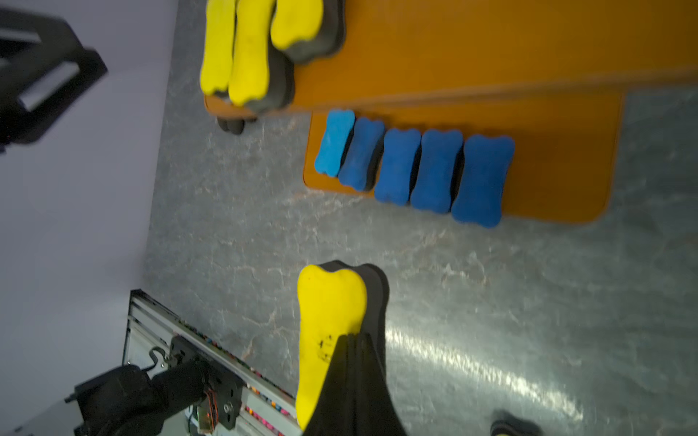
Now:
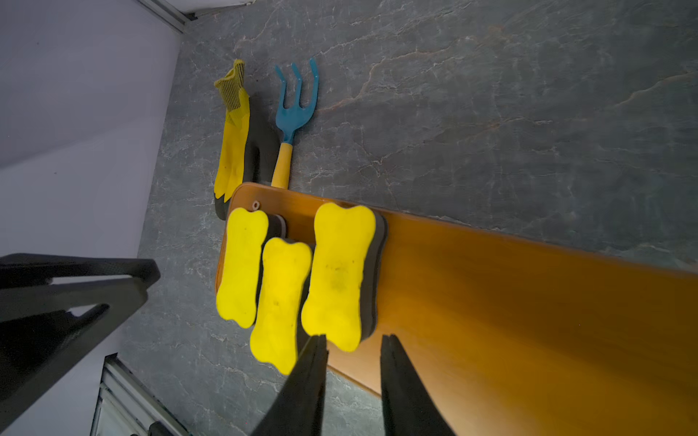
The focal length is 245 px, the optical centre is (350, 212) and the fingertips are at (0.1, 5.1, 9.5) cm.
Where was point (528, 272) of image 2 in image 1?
out of view
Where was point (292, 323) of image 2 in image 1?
[263, 47]
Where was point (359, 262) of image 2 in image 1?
out of view
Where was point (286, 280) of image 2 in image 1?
[257, 14]
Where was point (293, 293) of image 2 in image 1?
[263, 20]
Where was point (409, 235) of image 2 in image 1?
out of view
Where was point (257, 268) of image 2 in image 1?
[233, 28]
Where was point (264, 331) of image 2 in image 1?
[239, 72]
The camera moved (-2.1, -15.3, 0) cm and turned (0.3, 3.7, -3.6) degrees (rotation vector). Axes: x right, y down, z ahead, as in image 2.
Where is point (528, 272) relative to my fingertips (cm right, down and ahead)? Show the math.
In image 1: out of view, so can't triangulate
Depth by eye ~ 11.3 cm
Right of the camera ~ 8.2 cm
Down from the camera ~ 2.6 cm
From the fingertips = (right, down, depth) - fingertips = (8.2, 2.6, 11.3) - (0.1, 5.1, 9.5) = (8.1, -2.5, 1.8) cm
Would closing now pinch that exact spot? no
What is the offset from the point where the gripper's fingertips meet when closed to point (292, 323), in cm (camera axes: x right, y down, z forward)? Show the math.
In image 1: (263, 47)
Lens distortion: small
Corrected for the turn = (263, 47) rotated by (-0.3, -3.7, 3.6) degrees = (256, 39)
Disparity in y = 39 - 323 = -284 px
Pixels from centre = 39 - 212 = -173 px
Depth = (focal length * move down - pixels from centre * move ahead) / disparity = (245 * (-15.3) - (-173) * 0) / (-284) = (-3748.5 - 0) / (-284) = -3748.5 / (-284) = 13.2 cm
Right of the camera ~ -3.2 cm
Down from the camera ~ 5.6 cm
From the fingertips = (right, down, depth) - fingertips = (-3.2, 5.6, 13.2) - (0.1, 5.1, 9.5) = (-3.3, 0.5, 3.7) cm
Would closing now pinch that exact spot? no
